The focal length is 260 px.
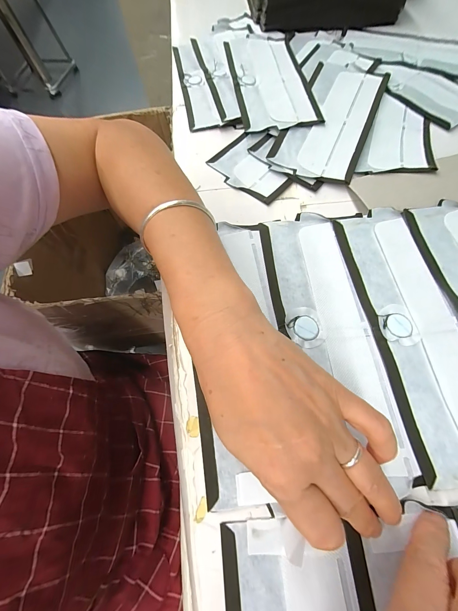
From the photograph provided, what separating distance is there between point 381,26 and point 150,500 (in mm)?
808

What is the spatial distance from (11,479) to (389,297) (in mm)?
317

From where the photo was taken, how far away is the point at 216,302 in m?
0.17

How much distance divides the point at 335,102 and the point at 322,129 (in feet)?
0.20

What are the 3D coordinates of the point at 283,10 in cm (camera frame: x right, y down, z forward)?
(8.9, -48.1, 43.2)

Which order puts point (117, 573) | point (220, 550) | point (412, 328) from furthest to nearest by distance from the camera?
1. point (117, 573)
2. point (412, 328)
3. point (220, 550)

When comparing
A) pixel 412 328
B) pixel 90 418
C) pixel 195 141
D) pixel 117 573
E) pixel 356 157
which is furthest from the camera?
pixel 195 141

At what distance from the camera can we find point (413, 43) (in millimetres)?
424

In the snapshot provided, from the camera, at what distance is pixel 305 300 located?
236mm

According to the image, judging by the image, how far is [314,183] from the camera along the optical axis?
32.2 cm

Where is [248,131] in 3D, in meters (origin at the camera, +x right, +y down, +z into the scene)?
(0.026, -0.234, 0.355)

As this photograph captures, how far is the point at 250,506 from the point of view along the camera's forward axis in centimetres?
18.2

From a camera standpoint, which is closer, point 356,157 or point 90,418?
point 90,418

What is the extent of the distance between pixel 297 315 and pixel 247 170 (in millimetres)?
213

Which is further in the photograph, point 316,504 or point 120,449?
point 120,449

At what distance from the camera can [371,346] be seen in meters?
0.22

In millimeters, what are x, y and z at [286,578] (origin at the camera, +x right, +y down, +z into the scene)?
(36, 173, 167)

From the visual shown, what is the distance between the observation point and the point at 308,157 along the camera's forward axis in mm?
331

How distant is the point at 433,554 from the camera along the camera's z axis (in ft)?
0.49

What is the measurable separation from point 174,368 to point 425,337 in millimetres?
212

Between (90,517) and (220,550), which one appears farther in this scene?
(90,517)

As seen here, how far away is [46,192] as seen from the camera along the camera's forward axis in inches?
8.11

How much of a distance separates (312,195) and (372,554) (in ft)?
1.09
